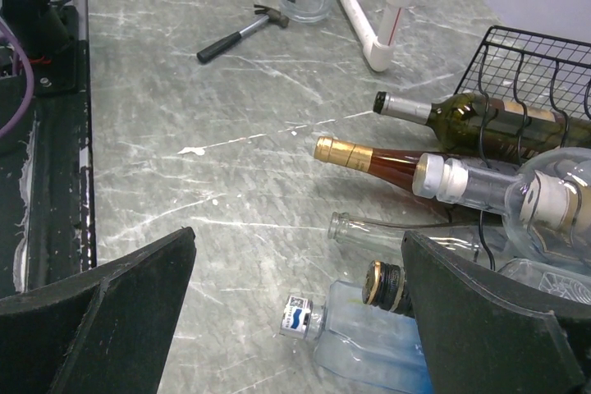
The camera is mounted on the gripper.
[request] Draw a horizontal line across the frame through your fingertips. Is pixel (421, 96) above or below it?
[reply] Pixel (421, 96) appears above the fingertips in the frame.
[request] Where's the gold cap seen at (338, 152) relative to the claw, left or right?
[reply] It's right for the gold cap seen at (338, 152).
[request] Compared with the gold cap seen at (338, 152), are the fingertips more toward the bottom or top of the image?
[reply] The fingertips are nearer the bottom of the image than the gold cap seen at (338, 152).
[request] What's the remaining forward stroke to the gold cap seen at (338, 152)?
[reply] It's 20.9 cm.
